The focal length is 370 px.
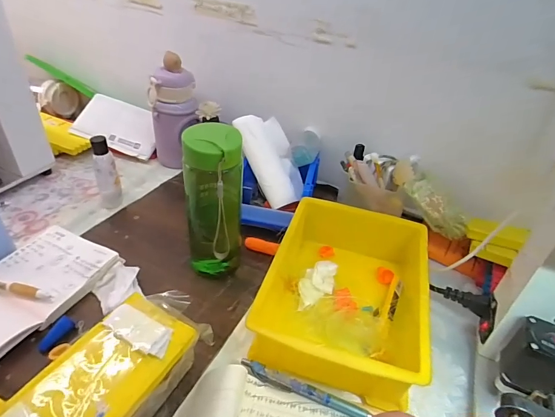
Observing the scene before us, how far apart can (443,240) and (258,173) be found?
312mm

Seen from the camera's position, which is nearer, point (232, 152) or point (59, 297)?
point (232, 152)

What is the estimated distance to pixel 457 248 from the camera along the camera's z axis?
1.808ft

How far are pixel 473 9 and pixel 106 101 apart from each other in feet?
2.25

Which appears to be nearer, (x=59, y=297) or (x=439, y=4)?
(x=59, y=297)

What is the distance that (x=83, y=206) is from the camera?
607 mm

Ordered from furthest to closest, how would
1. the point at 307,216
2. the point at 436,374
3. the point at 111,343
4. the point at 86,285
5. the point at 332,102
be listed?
the point at 332,102
the point at 307,216
the point at 86,285
the point at 436,374
the point at 111,343

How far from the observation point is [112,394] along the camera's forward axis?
11.17 inches

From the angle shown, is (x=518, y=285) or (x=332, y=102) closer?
(x=518, y=285)

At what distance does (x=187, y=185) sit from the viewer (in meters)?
0.43

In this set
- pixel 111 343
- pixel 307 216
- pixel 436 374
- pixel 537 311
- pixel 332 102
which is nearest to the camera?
pixel 111 343

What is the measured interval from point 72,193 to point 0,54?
22.6 centimetres

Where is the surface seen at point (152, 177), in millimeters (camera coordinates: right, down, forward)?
(-234, -58, 690)

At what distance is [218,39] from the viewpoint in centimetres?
76.4

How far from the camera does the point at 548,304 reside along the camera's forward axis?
347mm

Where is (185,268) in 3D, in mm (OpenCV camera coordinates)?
(-126, 83, 505)

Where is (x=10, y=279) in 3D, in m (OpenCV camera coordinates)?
(-0.330, 0.088, 0.457)

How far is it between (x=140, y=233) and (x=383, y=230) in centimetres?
36.5

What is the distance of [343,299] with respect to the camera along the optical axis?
0.46m

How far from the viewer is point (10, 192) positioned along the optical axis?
2.040 feet

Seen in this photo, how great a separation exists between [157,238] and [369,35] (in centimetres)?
52.5

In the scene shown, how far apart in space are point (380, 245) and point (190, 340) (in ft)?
1.03

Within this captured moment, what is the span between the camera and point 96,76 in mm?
829
